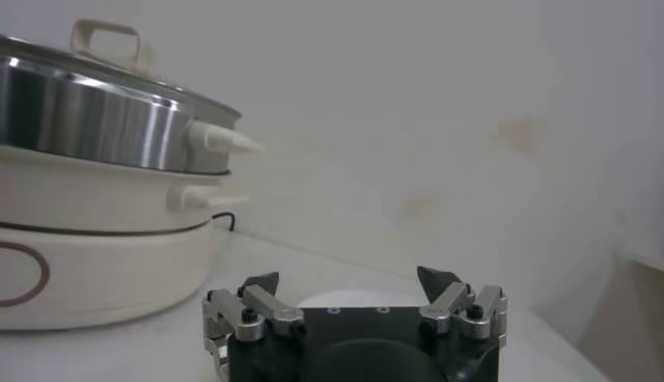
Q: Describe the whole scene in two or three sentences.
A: A cream-coloured, tiered cooking appliance with a shiny metal upper section stands on a white surface at the left. Behind it is a pale wall with a couple of brownish marks. A black and silver gripper with two open fingers reaches in from the bottom of the view.
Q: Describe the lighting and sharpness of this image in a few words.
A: Dim, even lighting; slightly soft focus.
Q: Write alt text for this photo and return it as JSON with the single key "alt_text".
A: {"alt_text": "Gripper with open fingers on a white surface near a cream and metal tiered cooking appliance, with a pale marked wall behind"}
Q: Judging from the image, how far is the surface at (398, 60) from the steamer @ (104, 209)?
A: My estimate is 567 millimetres.
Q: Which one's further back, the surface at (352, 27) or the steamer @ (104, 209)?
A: My answer is the surface at (352, 27).
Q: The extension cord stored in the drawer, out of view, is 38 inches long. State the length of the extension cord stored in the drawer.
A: The extension cord is 38 inches long.
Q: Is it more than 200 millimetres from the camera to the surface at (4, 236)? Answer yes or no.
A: yes
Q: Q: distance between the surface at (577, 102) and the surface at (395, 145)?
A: Roughly 342 millimetres in a straight line.
